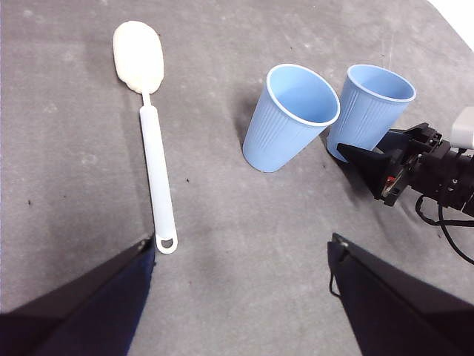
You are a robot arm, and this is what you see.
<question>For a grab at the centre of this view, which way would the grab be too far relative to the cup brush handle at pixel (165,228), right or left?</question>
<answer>right</answer>
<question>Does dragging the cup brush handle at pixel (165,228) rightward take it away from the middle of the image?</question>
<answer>no</answer>
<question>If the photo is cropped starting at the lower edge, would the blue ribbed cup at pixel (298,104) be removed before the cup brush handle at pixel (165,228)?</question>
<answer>no</answer>
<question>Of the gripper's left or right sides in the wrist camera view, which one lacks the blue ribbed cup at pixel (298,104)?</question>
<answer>left</answer>
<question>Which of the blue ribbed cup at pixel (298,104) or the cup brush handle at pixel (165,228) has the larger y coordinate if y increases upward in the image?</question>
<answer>the blue ribbed cup</answer>
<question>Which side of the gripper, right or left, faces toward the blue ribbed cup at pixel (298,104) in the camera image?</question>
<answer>right</answer>
